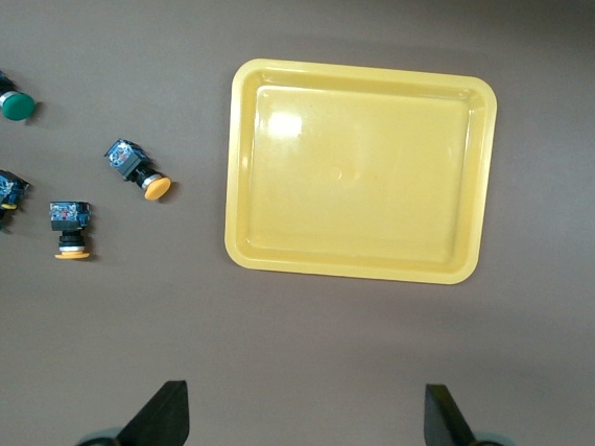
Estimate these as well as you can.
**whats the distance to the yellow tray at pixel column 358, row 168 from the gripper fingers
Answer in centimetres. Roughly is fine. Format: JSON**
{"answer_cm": 41}

